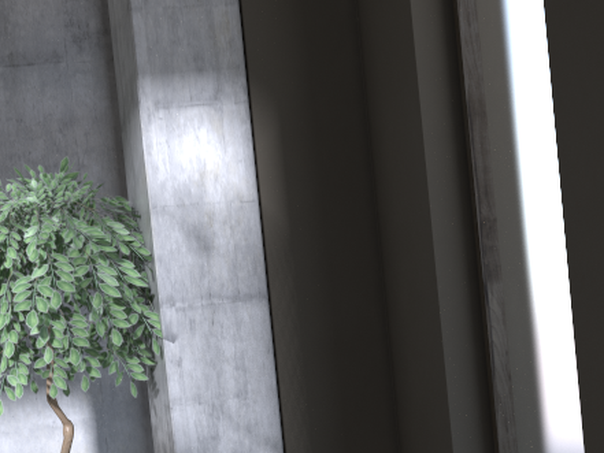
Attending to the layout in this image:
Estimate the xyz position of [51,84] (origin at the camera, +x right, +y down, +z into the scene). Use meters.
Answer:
(-1.60, -0.91, 7.68)

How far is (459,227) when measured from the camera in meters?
4.13

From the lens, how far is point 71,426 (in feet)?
14.9

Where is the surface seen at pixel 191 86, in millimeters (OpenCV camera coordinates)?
(-407, -505, 4430)

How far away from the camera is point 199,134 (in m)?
4.42

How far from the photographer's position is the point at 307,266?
14.7 ft

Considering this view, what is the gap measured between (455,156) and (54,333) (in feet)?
4.93

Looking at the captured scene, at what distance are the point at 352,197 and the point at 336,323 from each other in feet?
1.56

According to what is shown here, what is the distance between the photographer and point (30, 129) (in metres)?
7.61

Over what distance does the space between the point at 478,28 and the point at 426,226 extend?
67 centimetres

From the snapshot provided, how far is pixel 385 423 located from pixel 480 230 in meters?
0.89

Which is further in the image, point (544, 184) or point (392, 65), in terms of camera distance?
point (392, 65)

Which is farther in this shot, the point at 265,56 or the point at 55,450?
the point at 55,450

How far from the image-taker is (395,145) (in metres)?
4.36

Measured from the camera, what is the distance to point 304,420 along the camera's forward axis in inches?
175

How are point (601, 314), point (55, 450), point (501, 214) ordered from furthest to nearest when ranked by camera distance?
1. point (55, 450)
2. point (501, 214)
3. point (601, 314)

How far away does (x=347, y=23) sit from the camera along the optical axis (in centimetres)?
462

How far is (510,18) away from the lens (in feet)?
12.9

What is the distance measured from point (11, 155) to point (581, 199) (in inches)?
200

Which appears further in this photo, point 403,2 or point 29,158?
point 29,158

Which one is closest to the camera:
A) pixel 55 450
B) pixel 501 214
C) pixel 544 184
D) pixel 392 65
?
pixel 544 184

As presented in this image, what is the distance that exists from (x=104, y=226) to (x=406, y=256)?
1137 mm

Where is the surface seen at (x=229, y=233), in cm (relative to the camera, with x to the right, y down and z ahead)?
(-27, 3, 442)
